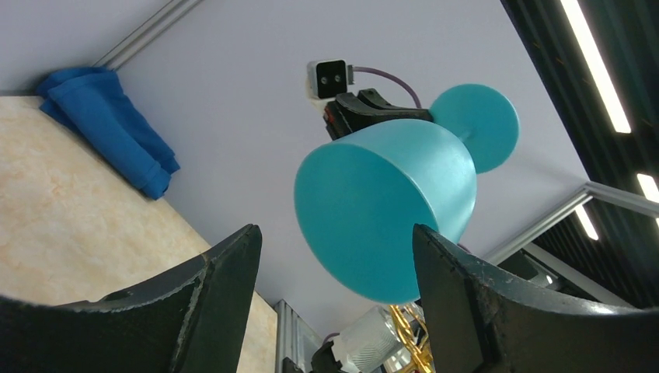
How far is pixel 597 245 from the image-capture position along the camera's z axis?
341.7cm

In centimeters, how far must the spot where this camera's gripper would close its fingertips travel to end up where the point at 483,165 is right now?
17.8

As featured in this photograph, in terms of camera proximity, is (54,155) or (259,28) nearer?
(54,155)

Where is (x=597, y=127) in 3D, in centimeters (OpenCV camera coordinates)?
(190.0, -43.1, 240.4)

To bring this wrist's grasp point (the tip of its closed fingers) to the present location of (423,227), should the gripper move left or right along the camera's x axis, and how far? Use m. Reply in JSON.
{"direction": "right", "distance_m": 0.036}

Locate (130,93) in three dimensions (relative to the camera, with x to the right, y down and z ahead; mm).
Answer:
(-482, -219, 785)

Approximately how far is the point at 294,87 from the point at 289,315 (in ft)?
2.04

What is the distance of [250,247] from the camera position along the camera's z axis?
0.429 ft

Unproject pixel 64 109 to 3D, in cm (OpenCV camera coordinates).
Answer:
(-49.7, -14.1, 61.0)

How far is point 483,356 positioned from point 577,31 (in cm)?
252.9

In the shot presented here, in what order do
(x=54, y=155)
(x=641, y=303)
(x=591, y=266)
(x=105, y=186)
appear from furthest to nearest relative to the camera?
(x=591, y=266), (x=641, y=303), (x=105, y=186), (x=54, y=155)

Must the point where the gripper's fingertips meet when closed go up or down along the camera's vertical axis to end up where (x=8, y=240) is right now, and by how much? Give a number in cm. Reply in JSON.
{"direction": "down", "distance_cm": 4.6}

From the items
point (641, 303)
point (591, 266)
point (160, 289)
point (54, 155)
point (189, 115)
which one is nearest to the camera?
point (160, 289)

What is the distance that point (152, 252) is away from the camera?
618 millimetres

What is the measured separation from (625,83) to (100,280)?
2649 millimetres

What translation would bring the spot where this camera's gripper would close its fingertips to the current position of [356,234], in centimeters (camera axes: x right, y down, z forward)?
(1.1, 0.6, 2.6)

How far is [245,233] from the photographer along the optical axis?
0.13 m

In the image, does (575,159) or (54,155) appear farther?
(575,159)

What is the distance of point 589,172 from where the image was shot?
2.79 meters

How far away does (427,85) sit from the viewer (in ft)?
2.81

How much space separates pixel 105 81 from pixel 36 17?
0.735 feet

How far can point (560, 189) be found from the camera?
97.4cm

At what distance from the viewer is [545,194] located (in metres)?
0.97

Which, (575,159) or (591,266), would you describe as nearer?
(575,159)

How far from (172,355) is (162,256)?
646 mm

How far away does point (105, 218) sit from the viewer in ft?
1.86

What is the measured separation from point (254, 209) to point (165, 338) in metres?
0.85
